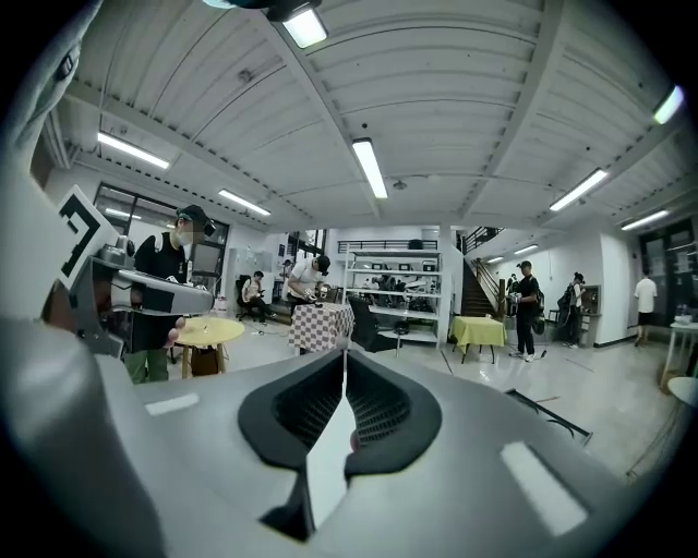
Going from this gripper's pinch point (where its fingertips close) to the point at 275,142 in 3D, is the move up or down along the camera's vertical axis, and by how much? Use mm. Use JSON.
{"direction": "up", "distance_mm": 1918}

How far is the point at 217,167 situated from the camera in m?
2.04

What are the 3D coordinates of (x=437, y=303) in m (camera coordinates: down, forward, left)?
(0.646, 3.459, -2.085)

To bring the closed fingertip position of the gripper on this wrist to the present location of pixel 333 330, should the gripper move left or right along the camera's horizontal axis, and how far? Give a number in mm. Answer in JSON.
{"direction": "left", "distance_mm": 151}

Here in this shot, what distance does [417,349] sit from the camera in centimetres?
287.2

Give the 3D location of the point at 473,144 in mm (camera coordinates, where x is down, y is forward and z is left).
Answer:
(-1656, 1462, -1620)

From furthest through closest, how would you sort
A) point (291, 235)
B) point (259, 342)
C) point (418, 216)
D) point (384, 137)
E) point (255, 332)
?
point (291, 235) → point (418, 216) → point (255, 332) → point (259, 342) → point (384, 137)

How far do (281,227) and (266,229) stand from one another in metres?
0.65

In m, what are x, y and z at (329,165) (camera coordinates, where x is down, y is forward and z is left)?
(-1.767, 2.381, 0.254)

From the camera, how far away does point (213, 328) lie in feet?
3.20

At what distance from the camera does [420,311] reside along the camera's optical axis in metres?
3.86

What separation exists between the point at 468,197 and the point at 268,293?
19.531 ft

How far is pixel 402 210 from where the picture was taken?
3.71 m

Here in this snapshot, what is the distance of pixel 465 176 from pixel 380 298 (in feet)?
10.05

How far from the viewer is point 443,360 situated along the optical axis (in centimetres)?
234.1

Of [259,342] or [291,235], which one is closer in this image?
[259,342]

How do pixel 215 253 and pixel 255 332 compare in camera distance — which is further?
pixel 215 253

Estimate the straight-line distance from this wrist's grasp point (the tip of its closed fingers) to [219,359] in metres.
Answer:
1.34

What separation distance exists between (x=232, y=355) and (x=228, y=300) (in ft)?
8.72

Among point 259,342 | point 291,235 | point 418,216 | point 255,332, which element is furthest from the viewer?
point 291,235

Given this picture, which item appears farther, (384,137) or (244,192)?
(244,192)

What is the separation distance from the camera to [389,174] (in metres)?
2.47

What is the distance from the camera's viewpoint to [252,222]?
5016 mm

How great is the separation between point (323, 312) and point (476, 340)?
2344mm

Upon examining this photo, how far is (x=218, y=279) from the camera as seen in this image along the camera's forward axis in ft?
14.26

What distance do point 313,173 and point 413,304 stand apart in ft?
12.19

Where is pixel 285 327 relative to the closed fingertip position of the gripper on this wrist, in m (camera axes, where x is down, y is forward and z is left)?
(1.195, 3.620, 1.432)
